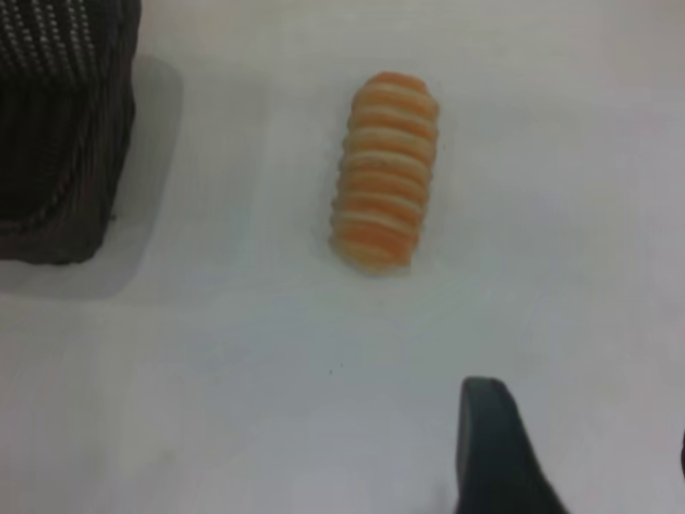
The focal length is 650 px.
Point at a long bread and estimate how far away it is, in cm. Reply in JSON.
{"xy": [383, 169], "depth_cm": 42.2}
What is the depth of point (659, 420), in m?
0.40
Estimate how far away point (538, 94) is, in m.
0.49
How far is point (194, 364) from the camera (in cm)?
42.2
